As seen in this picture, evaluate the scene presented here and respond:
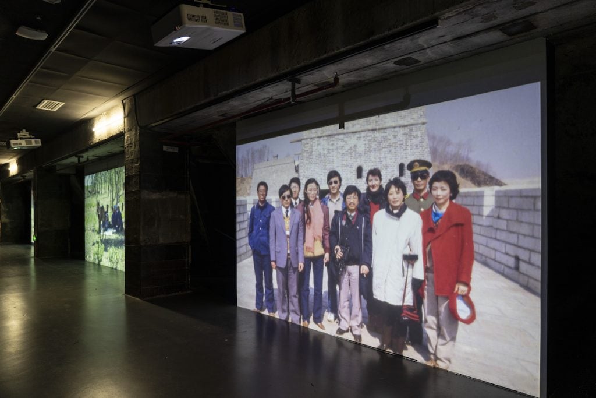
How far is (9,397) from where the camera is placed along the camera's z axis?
2922 mm

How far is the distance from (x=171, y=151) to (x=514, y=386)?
19.7 ft

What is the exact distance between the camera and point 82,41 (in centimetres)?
437

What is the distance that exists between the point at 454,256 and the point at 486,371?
37.8 inches

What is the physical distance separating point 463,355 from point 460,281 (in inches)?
24.8

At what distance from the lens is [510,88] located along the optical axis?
3.00m

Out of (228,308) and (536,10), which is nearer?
(536,10)

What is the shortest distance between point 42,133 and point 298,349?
915cm

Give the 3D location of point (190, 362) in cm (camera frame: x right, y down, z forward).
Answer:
(-104, 158, 362)

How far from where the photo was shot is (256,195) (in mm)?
5445

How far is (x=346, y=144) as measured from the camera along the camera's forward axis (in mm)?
4215

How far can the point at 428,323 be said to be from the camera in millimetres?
3463

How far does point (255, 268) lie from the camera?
5.41 metres

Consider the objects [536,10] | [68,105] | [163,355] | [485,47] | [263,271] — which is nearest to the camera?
[536,10]

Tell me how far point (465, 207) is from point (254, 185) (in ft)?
10.1

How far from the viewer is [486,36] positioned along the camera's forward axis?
2.84 m

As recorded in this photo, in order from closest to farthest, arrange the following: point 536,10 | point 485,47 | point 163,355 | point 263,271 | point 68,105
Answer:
point 536,10 < point 485,47 < point 163,355 < point 263,271 < point 68,105

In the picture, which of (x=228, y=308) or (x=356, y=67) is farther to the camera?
(x=228, y=308)

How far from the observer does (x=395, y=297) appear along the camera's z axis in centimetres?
371

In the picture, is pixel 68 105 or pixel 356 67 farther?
pixel 68 105

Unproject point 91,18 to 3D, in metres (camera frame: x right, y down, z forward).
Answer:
(-2.13, -1.86, 3.86)

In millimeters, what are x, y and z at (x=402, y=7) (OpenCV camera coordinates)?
(781, -1427, 2799)

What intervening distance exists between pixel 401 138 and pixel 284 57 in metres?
1.42
